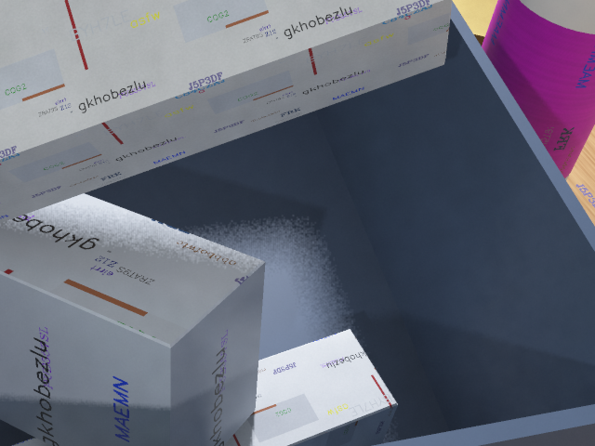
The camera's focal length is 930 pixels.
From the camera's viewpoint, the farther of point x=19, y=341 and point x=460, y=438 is point x=19, y=341.
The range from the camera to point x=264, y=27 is 12.4 inches.
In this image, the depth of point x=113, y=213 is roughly 15.6 inches.
